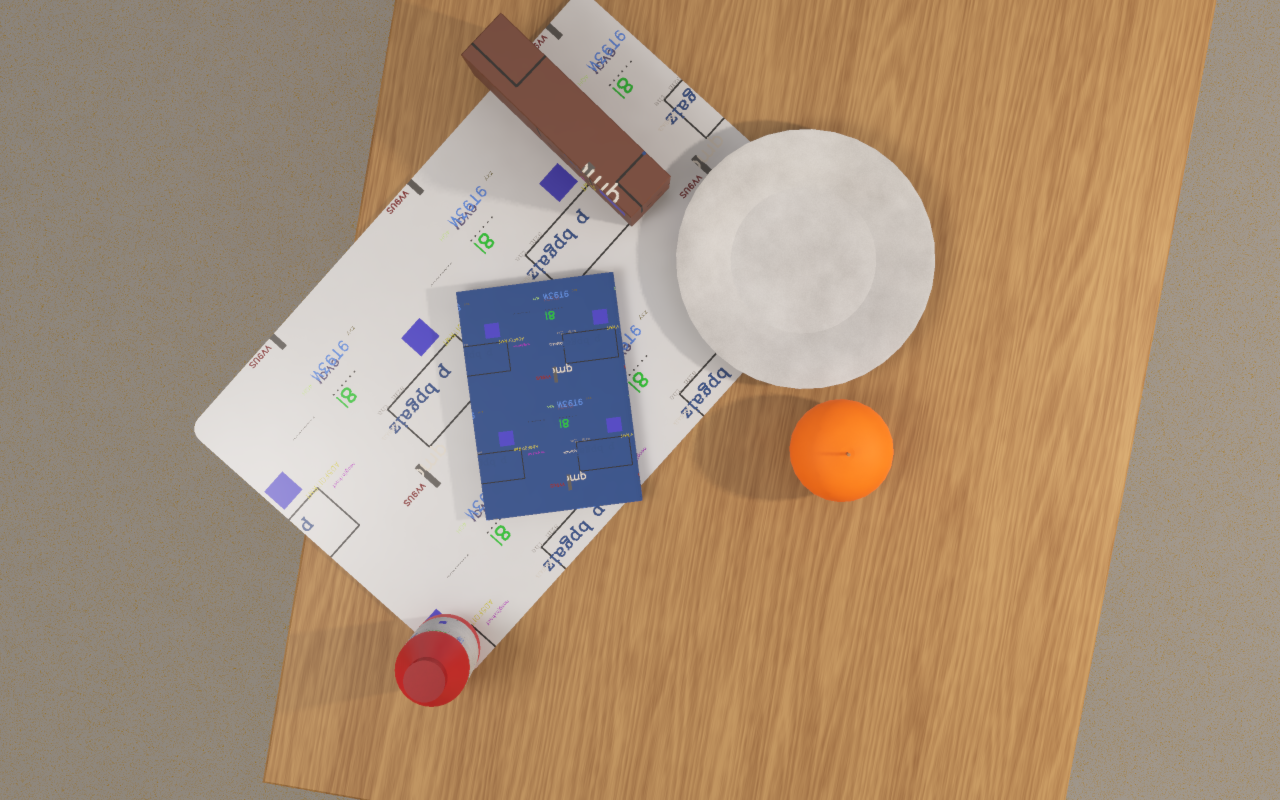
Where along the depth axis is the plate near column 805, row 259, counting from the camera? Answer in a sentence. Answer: It's about 124cm away.
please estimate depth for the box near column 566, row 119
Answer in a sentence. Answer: I'd say 115cm.
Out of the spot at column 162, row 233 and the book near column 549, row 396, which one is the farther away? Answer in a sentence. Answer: I'd go with the spot at column 162, row 233.
